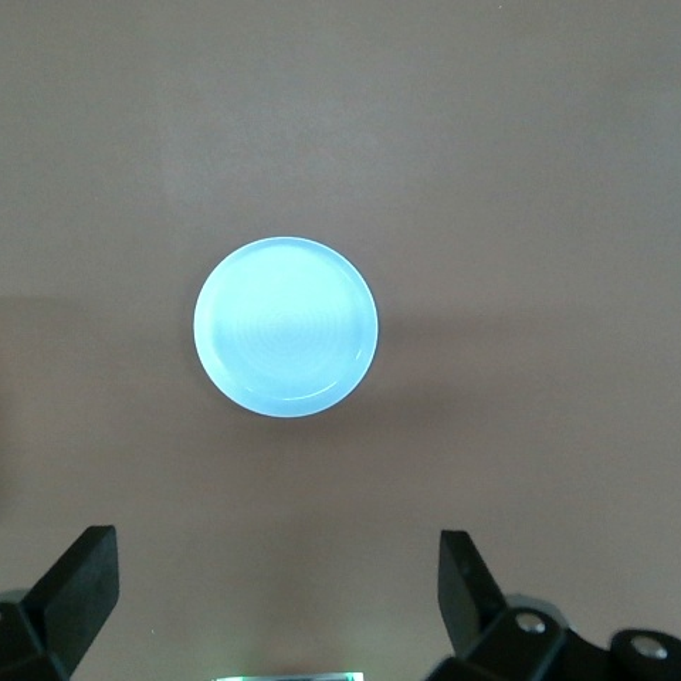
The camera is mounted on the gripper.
Given the wrist camera frame, should the end effector be moved up or down to point directly at the light blue plate seen at (285,325)? Answer: Up
how far is the light blue plate seen at (285,325) in front of gripper along the direction its pointing
Use centimeters. Answer: 40.8 cm
